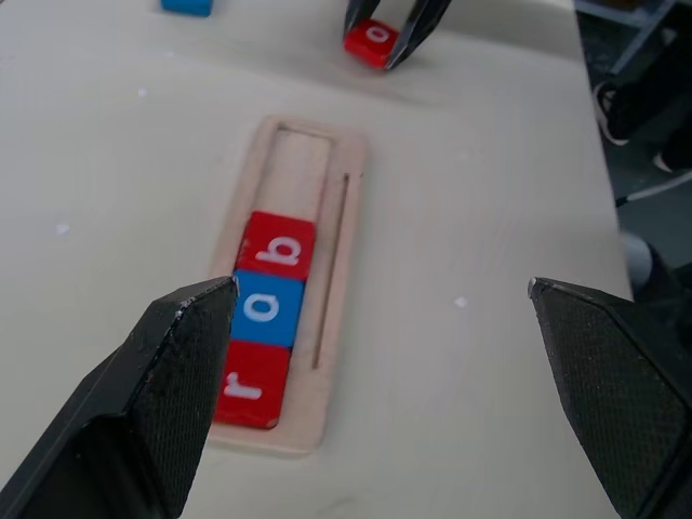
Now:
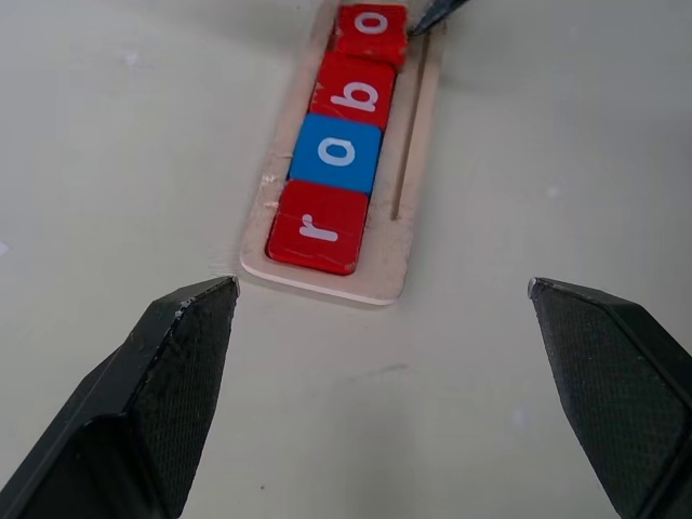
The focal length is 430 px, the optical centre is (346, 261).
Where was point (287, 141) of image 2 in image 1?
hidden
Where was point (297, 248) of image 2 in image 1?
[223, 406]
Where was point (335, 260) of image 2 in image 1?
[259, 415]
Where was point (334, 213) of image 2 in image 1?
[258, 369]
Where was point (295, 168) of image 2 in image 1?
hidden
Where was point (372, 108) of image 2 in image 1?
[294, 262]
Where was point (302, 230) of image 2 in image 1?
[227, 389]
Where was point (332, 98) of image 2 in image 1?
[258, 254]
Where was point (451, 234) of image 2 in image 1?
[368, 375]
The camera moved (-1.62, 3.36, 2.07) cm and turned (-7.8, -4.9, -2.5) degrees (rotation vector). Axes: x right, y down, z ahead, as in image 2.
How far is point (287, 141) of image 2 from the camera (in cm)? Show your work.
Match in image 1: hidden, so can't triangulate
Estimated depth ≈ 16.1 cm
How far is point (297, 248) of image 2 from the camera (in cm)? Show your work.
Match in image 1: (223, 406)
Lens distortion: small
With the camera's turn undone = (223, 406) rotated by (7.8, 4.9, 2.5) degrees = (261, 337)
Parallax in y = 337 - 248 = 89 px
Pixels from centre = 337 - 261 = 76 px
Depth = (focal length * move down - pixels from centre * move ahead) / parallax = (430 * 3.36 - 76 * 2.07) / 89 = (1444.8 - 157.32) / 89 = 1287.48 / 89 = 14.5 cm
